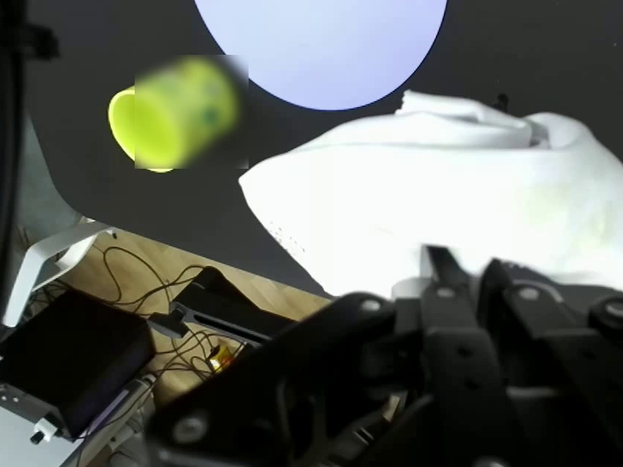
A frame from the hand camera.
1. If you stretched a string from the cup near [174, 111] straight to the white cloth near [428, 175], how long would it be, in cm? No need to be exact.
Looks like 41 centimetres.
